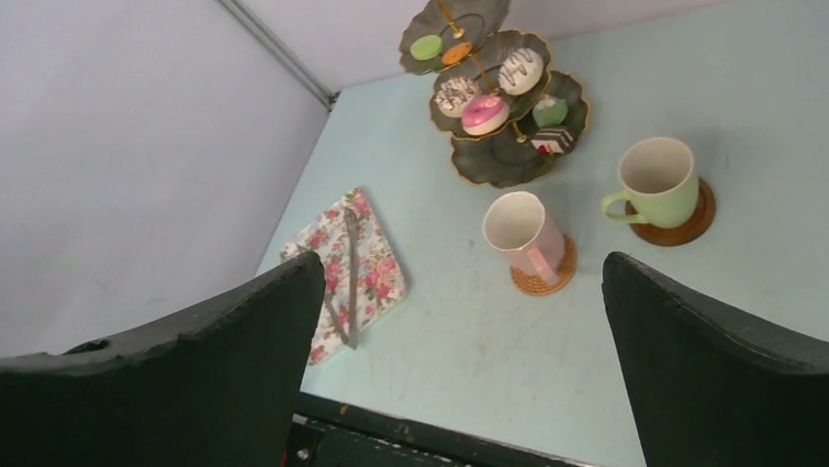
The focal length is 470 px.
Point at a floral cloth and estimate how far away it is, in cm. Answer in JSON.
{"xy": [321, 238], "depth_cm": 92.0}
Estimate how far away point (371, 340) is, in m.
0.74
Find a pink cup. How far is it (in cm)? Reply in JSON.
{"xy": [535, 258], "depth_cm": 56.4}
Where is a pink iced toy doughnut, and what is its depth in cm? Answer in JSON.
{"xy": [486, 112], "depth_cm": 64.5}
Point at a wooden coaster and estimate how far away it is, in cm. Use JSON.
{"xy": [661, 236], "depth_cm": 59.4}
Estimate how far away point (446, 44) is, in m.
0.63
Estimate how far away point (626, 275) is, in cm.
12.7
